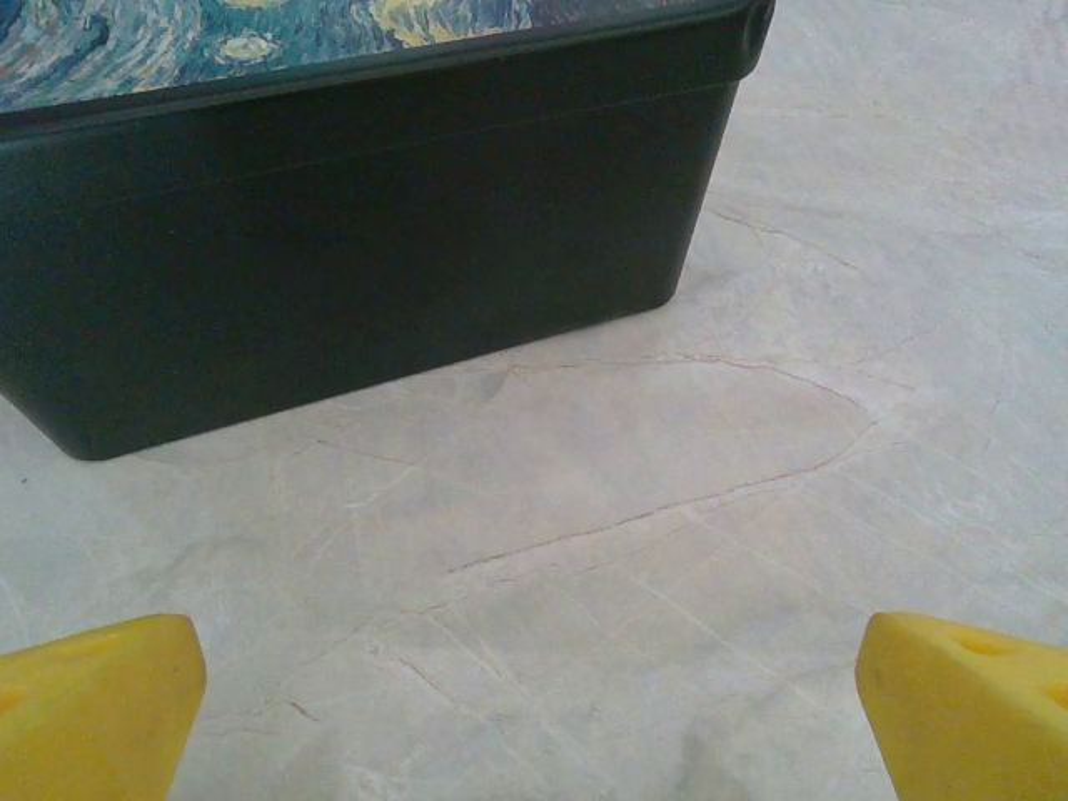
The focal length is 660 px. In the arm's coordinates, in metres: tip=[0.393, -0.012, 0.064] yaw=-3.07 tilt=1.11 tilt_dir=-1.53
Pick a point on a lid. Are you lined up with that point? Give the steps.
Lid: at (69, 50)
Spot straight below the gripper: (517, 721)
Gap right in the picture ≈ -0.078 m
Gap up in the picture ≈ 0.084 m
Picture right, in the arm's axes = (cos(yaw), sin(yaw)) = (cos(-3.07), sin(-3.07)) = (-0.997, -0.072)
Picture up, in the arm's axes = (-sin(yaw), cos(yaw)) = (0.072, -0.997)
Move = gap right × picture right + gap up × picture up = -0.078 × (-0.997, -0.072) + 0.084 × (0.072, -0.997) = (0.084, -0.078) m
Goal = tip + move = (0.393, -0.012) + (0.084, -0.078) = (0.477, -0.090) m
Distance to move = √(0.084² + (-0.078)²) = 0.115 m
Lined up (within 0.02 m)? 0.115 ≥ 0.02, so no
